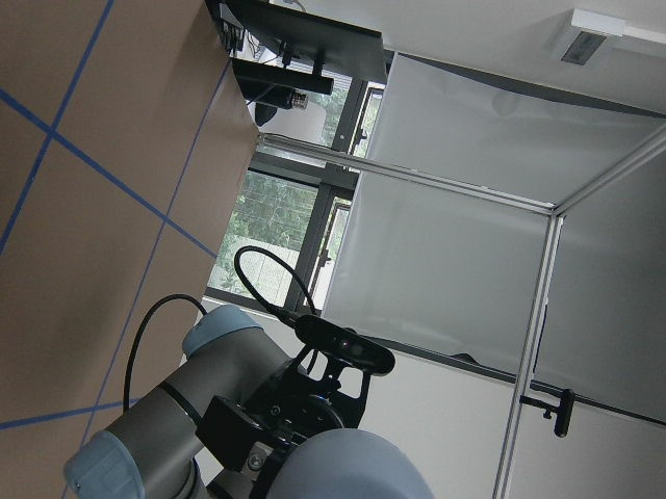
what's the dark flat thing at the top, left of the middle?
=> A black monitor
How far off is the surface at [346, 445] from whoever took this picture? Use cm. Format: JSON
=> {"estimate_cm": 21.4}
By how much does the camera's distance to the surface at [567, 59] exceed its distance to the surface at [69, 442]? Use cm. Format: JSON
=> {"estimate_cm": 170.9}
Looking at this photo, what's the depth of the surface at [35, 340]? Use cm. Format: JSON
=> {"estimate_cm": 70.7}
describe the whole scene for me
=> A grey robot arm with blue-grey caps and a black camera-like device sits beside a brown surface marked with blue lines. The view is tilted, with windows, pale roller blinds and a metal frame behind the arm. A black monitor is near the top, and greenery shows through the windows.
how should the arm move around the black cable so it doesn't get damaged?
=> Slowly, without snagging or pulling it
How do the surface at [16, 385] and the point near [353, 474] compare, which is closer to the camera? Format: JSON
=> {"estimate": "point near [353, 474]"}
